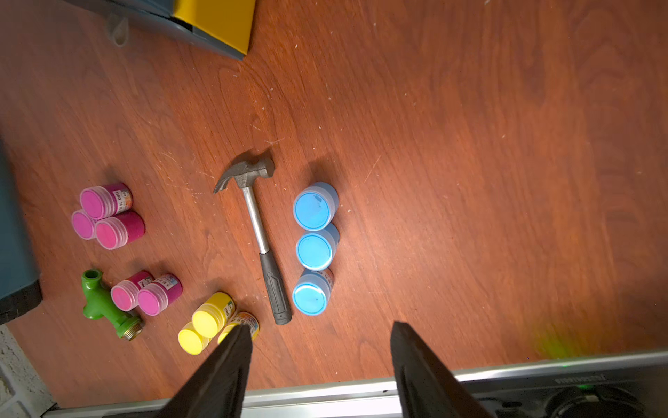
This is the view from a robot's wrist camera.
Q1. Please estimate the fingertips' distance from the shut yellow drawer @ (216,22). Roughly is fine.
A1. Around 7 inches

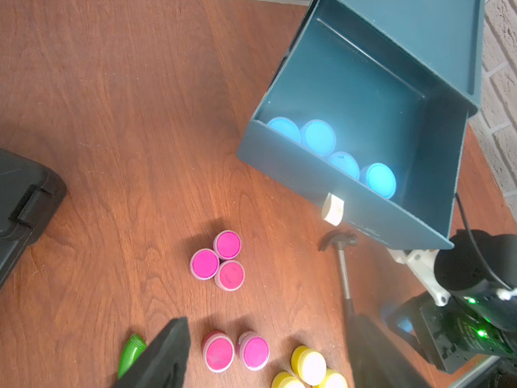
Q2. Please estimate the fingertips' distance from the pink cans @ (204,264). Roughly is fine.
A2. Around 9 inches

